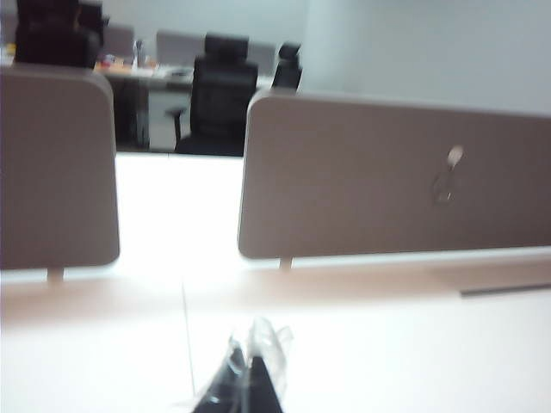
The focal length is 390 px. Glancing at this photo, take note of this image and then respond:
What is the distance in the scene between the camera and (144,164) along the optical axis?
4.024ft

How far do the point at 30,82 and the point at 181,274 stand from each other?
1.234 ft

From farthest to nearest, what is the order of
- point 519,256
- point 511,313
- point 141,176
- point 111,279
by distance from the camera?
point 141,176 > point 519,256 > point 511,313 > point 111,279

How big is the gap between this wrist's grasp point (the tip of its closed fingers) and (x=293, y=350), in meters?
0.50

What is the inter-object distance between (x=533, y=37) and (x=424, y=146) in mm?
1143

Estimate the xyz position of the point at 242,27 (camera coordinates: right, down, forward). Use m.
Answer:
(-0.414, -1.839, 4.016)

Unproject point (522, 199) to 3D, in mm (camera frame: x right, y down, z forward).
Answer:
(526, -18, 864)

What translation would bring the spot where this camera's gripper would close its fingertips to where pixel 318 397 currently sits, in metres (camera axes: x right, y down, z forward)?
(0.054, 0.204, 0.404)

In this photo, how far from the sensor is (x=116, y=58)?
371.0 centimetres

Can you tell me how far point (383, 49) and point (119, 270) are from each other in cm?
249.4

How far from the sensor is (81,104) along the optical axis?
53.4 cm

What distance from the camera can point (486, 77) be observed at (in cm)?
171.6

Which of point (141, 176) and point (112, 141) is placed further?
point (141, 176)

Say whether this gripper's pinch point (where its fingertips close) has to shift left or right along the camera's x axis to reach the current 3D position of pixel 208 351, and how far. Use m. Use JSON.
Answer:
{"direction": "left", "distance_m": 0.094}

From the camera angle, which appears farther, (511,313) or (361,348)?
(511,313)

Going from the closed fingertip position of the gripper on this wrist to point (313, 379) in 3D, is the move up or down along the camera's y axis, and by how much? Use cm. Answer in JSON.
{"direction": "down", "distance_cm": 19.2}

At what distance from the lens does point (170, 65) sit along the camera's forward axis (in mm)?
4010

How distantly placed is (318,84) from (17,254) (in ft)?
12.08

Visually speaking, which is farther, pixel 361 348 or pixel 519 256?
pixel 519 256

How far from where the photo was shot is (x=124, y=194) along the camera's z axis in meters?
1.00

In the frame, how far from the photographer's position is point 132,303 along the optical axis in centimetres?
62.3

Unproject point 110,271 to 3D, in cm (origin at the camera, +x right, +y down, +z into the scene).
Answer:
(-30.4, 11.3, 69.3)

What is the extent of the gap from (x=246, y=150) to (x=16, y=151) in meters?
0.32

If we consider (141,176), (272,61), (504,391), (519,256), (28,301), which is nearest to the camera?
(504,391)

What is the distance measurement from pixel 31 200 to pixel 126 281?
0.20 m

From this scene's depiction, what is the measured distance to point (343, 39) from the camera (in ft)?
11.06

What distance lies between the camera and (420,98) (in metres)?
2.21
